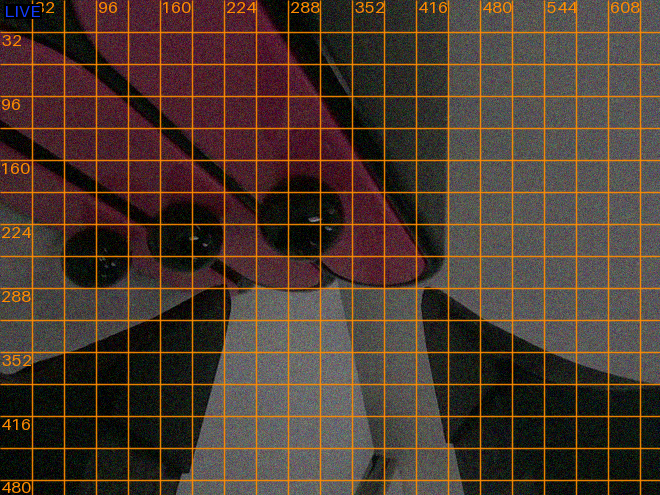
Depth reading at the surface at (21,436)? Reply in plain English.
0.056 meters.
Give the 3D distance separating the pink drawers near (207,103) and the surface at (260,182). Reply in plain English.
Roughly 0.037 meters.
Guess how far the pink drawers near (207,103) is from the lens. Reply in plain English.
Approximately 0.118 meters.
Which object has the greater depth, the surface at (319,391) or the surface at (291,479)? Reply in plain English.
The surface at (319,391) is deeper.
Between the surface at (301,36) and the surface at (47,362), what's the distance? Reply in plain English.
Around 0.091 meters.
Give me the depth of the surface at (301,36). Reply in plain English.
Maybe 0.099 meters.
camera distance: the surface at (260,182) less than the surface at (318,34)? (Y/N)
N
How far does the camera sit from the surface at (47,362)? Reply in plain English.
About 0.080 meters.
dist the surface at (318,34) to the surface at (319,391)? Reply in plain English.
It's about 0.391 meters.
